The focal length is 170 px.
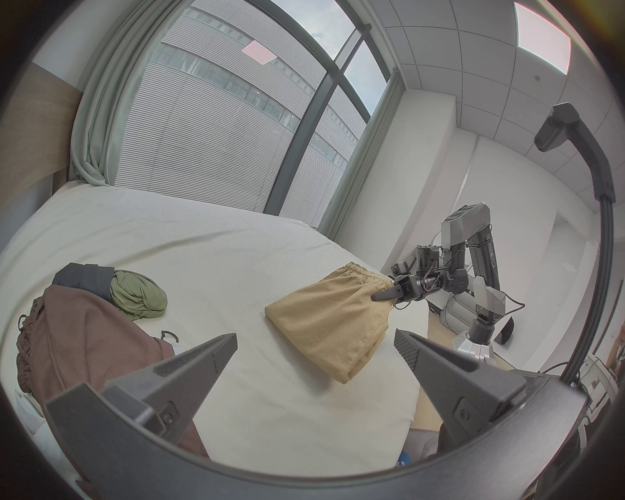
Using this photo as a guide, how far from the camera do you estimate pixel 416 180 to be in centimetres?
180.1

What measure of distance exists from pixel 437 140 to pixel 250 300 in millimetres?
2621

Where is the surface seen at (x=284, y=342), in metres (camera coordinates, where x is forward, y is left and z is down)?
(0.347, 0.061, 0.207)

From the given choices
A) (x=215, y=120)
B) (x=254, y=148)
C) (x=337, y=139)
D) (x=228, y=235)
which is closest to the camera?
(x=228, y=235)

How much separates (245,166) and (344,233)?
60.16 inches

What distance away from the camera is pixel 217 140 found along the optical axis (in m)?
0.997

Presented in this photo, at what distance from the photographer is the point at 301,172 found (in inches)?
63.14

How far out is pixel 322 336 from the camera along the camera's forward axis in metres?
0.306

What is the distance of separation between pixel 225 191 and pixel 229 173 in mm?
155

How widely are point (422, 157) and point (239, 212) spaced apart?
220.1cm

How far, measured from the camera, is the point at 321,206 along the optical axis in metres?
2.069

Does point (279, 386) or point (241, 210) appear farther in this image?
point (241, 210)

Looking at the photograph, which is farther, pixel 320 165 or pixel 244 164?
pixel 320 165

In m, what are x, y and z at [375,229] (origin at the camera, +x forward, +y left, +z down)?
(2.105, -0.821, -0.273)

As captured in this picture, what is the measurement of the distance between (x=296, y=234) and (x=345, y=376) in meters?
1.062

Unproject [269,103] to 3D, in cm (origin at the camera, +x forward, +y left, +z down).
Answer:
(108.7, 35.5, -121.0)

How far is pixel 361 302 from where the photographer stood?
1.067ft

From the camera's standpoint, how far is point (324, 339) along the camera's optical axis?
30.1 centimetres

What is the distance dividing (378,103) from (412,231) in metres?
1.852

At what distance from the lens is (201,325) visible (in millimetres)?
285

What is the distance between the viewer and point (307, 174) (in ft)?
5.475

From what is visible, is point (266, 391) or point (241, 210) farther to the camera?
point (241, 210)

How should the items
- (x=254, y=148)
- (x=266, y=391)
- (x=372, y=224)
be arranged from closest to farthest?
(x=266, y=391), (x=254, y=148), (x=372, y=224)
